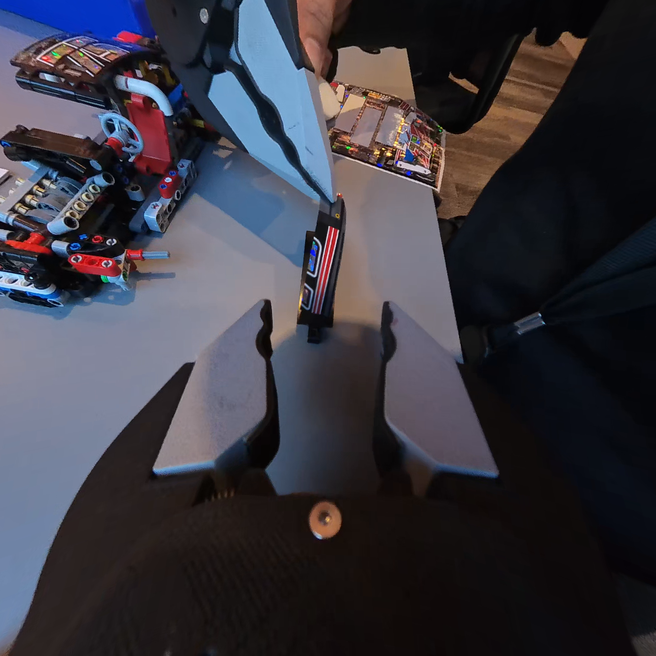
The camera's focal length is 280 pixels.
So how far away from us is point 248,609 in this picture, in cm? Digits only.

4.0

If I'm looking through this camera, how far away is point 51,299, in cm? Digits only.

15.7

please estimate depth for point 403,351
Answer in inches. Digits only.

3.8

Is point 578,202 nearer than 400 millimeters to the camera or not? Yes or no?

Yes.

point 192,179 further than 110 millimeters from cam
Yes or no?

Yes.

